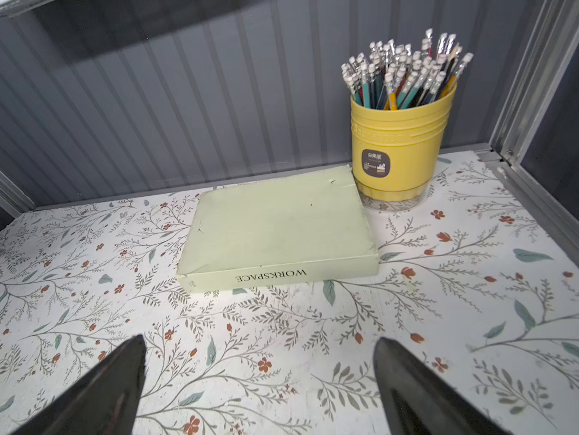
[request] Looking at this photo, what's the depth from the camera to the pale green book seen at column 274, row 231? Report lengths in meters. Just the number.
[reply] 0.35
